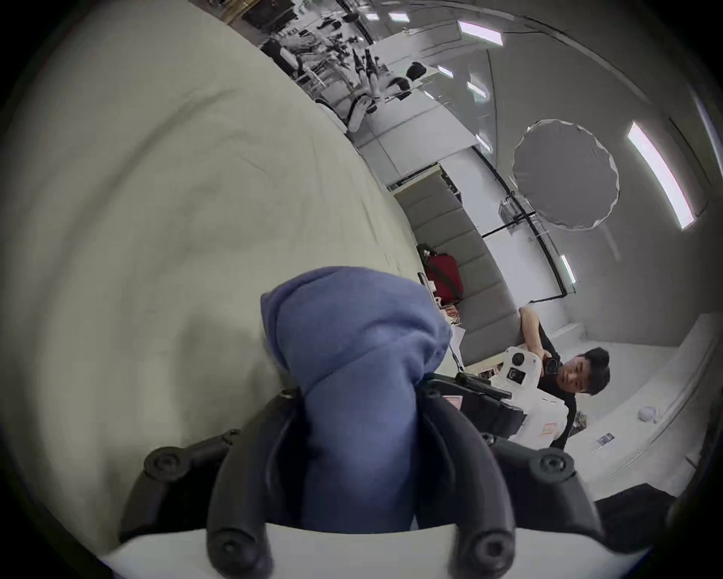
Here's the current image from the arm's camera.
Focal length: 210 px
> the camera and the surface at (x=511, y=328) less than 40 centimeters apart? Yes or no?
no
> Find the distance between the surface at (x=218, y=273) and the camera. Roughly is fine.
In camera coordinates, the surface at (x=218, y=273) has a depth of 10 centimeters.
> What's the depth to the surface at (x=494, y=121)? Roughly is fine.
The distance between the lens and the surface at (x=494, y=121) is 528 centimeters.
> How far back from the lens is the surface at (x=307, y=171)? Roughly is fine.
Looking through the camera, the surface at (x=307, y=171) is about 27 centimeters away.
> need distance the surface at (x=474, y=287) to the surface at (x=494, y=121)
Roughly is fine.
The 3D distance between the surface at (x=474, y=287) and the surface at (x=494, y=121) comes to 875 centimeters.
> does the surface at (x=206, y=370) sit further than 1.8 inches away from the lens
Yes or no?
yes
